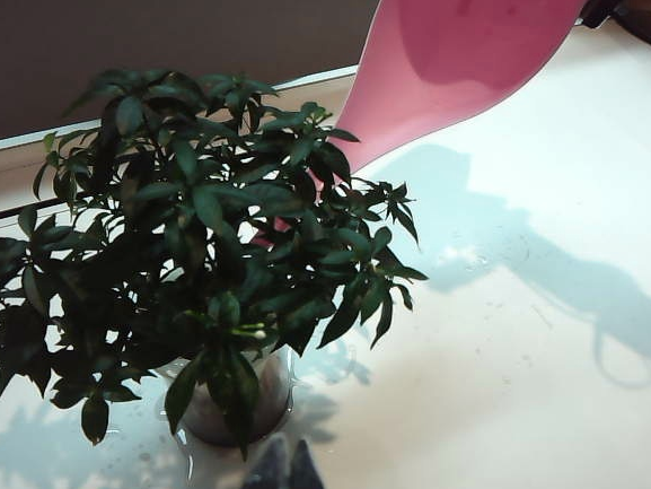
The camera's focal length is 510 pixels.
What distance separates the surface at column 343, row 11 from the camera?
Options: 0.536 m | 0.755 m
0.755 m
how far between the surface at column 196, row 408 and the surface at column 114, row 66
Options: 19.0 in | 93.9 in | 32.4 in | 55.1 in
19.0 in
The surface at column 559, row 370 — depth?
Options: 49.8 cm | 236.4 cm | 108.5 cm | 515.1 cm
49.8 cm
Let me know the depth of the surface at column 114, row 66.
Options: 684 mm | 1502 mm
684 mm
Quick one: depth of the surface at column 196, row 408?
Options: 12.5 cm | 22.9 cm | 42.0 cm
42.0 cm
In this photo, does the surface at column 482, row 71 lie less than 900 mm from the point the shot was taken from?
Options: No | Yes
Yes
